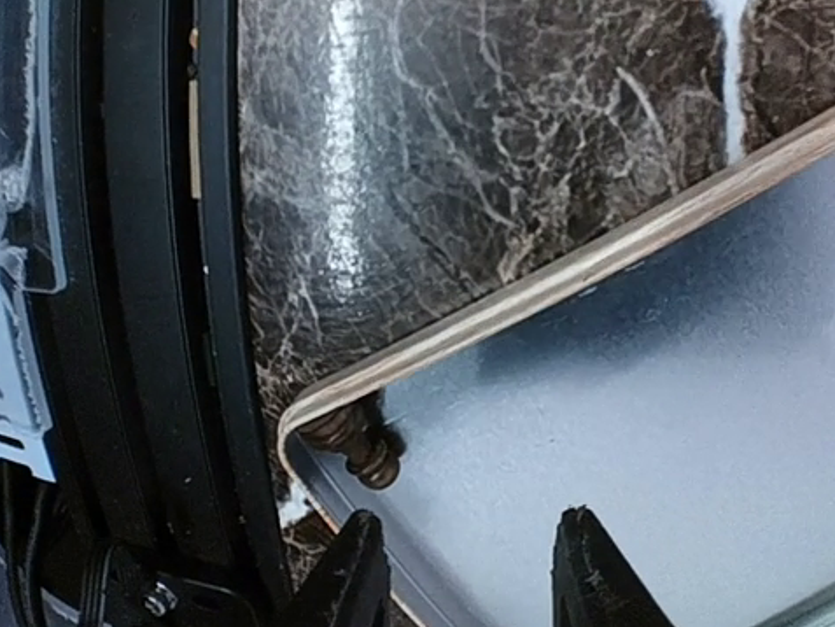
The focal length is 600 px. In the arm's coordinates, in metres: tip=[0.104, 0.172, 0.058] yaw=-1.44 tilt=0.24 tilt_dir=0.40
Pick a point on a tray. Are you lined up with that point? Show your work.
Tray: at (739, 379)
Where the gripper would land: (484, 404)
Offset right in the image ≈ 0.063 m
Offset up in the image ≈ 0.006 m
Image right, in the arm's axes = (cos(yaw), sin(yaw)) = (cos(-1.44), sin(-1.44)) = (0.130, -0.991)
Image up, in the arm's axes = (-sin(yaw), cos(yaw)) = (0.991, 0.130)
Move = offset right × image right + offset up × image up = 0.063 × (0.130, -0.991) + 0.006 × (0.991, 0.130) = (0.014, -0.062) m
Goal = tip + move = (0.104, 0.172) + (0.014, -0.062) = (0.118, 0.110) m
Distance to move = √(0.014² + (-0.062)²) = 0.064 m
Lined up (within 0.02 m)? 0.064 ≥ 0.02, so no
